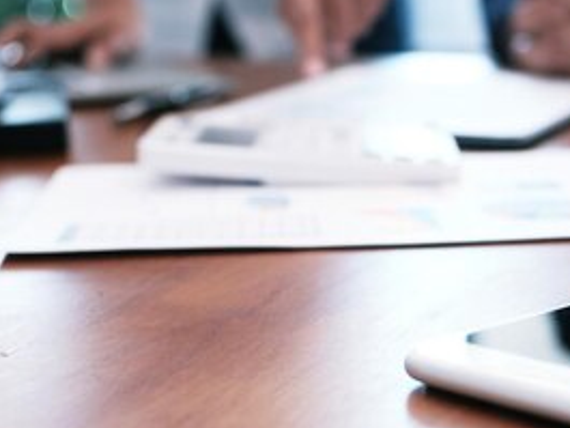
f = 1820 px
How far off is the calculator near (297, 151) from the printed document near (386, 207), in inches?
2.6 in.
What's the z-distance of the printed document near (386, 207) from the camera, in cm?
70.5 cm.
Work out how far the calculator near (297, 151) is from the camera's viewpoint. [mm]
754 mm.
